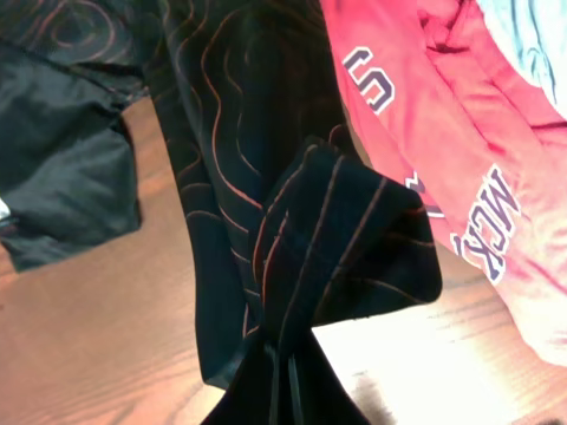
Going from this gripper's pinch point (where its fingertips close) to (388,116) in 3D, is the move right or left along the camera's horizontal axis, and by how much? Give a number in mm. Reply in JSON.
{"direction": "right", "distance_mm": 86}

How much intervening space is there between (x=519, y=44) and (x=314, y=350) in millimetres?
319

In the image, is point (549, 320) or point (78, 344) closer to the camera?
point (549, 320)

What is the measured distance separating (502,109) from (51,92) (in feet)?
1.318

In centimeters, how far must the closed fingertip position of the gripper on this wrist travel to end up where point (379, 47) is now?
27.2

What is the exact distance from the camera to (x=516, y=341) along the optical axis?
358mm

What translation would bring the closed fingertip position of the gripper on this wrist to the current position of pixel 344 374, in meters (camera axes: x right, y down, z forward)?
(0.062, 0.128, 0.288)

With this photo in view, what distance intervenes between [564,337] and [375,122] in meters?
0.254

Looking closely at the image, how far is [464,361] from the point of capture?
0.367 m

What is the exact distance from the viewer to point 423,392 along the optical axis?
377 millimetres

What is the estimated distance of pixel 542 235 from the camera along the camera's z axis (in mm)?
330

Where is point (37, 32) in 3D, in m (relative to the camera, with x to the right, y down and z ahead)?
(-0.229, -0.167, 0.350)

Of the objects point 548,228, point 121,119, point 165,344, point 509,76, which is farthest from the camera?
point 165,344

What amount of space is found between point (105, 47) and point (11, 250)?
231 millimetres

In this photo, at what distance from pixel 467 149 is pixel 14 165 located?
1.388ft

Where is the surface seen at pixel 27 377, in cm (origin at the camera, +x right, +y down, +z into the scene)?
(-28.7, 18.5, 42.5)

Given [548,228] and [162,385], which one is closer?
[548,228]

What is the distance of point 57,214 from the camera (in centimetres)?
38.3

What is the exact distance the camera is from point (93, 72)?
35.0cm

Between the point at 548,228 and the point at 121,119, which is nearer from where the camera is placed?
the point at 548,228

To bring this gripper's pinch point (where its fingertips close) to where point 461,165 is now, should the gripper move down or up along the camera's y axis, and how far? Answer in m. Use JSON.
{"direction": "up", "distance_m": 0.073}

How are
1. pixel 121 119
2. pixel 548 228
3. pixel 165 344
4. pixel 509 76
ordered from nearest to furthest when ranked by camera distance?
pixel 509 76
pixel 548 228
pixel 121 119
pixel 165 344

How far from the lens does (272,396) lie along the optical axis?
7.0 cm

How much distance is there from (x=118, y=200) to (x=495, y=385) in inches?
16.00

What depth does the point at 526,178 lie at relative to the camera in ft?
1.041

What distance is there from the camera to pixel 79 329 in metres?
0.406

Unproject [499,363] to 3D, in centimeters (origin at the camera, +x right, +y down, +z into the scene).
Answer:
(20.5, 14.3, 36.4)
